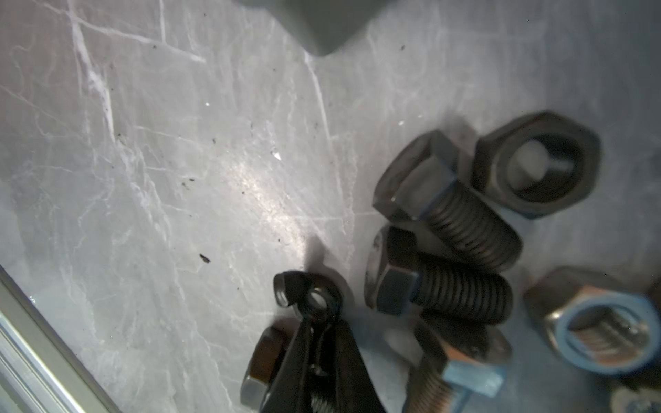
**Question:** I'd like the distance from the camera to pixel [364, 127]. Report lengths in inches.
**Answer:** 3.2 inches

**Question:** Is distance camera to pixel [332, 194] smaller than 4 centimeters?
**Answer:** no

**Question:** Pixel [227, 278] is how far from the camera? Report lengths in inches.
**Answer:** 4.3 inches

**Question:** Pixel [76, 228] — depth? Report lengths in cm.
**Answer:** 13.3 centimeters

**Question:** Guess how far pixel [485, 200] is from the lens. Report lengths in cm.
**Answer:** 7.5 centimeters

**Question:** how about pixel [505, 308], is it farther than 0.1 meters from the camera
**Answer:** no

